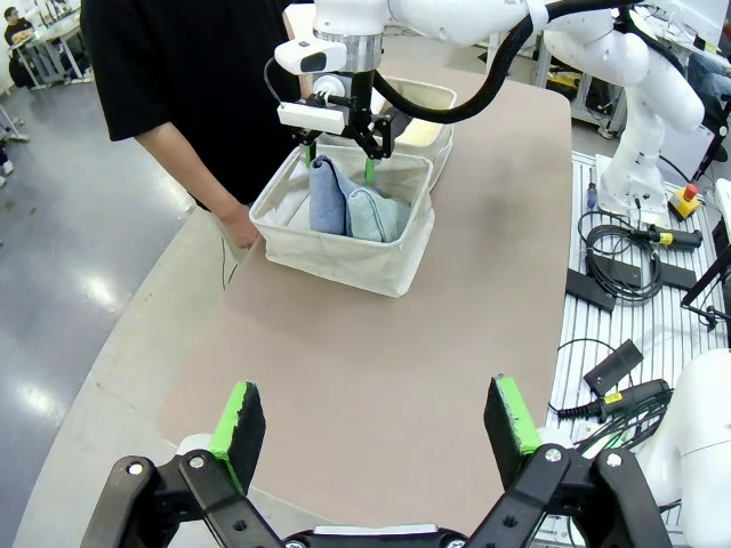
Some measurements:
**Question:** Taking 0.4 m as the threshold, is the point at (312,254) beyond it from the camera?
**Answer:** yes

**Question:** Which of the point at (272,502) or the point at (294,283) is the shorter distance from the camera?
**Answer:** the point at (294,283)

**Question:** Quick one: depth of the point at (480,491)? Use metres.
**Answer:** 0.527 m

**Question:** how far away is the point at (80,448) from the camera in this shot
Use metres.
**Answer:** 1.418 m

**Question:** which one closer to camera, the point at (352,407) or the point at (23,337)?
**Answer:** the point at (352,407)

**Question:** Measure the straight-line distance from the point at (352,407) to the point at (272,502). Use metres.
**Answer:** 0.950 m

